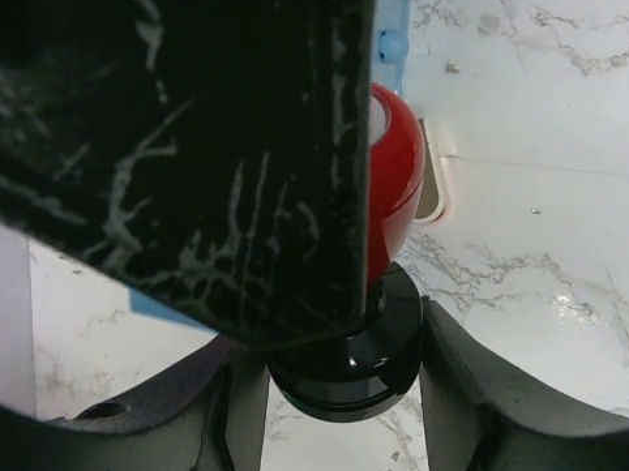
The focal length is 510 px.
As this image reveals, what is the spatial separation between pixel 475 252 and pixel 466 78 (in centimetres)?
10.9

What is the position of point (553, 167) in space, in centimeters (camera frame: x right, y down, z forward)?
(14.2, -4.0, 29.4)

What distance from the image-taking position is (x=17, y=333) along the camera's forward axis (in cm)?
53.2

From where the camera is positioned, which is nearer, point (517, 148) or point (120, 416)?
point (120, 416)

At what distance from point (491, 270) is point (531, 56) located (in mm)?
131

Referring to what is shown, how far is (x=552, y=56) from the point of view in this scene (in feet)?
0.943

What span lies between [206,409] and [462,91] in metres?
0.282

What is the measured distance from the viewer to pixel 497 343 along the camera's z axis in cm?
32.4

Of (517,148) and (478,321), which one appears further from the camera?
(478,321)

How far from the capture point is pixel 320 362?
0.112m

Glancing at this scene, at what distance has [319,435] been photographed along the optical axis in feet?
1.304

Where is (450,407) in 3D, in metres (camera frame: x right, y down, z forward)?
(0.027, 0.034, 0.097)

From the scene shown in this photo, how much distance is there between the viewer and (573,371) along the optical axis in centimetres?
30.4

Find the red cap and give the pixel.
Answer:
(393, 175)

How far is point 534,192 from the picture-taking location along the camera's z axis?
30.1 centimetres

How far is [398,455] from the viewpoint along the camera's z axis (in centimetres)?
36.8

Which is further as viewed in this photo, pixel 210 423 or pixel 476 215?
pixel 476 215

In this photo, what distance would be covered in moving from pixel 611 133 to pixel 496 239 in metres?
0.089
